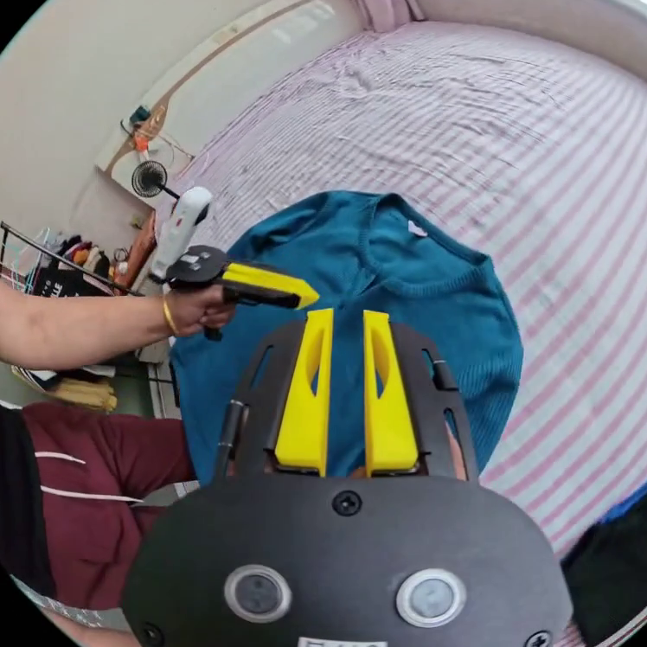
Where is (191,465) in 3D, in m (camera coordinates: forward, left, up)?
(0.472, 0.315, -0.330)

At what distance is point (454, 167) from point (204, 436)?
69.7 cm

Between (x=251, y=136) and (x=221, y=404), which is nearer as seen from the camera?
(x=221, y=404)

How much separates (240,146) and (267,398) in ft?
3.710

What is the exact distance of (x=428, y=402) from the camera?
0.235ft

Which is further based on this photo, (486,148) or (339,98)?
(339,98)

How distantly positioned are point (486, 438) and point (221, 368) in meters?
0.472

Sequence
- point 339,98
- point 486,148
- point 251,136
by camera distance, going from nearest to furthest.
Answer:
point 486,148
point 339,98
point 251,136

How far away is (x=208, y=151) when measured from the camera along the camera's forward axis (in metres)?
1.042

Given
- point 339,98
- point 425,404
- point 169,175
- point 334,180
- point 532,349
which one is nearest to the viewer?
point 425,404

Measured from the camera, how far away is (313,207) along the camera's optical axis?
0.462 m

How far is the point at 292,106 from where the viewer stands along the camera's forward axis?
74.9cm

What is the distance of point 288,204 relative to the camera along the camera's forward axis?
21.02 inches

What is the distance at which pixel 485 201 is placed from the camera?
28.8cm

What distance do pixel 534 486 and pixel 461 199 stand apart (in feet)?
1.342

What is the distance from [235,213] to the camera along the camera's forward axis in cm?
65.4

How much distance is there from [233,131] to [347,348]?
126.1 cm

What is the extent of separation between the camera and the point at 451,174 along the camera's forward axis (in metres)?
0.330

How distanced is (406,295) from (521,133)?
407 mm

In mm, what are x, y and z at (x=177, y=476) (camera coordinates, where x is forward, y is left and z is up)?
(448, 346, -351)

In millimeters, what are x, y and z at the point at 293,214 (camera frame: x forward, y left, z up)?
(476, 65, 224)

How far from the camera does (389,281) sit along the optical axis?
0.324 metres

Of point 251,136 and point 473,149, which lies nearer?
point 473,149
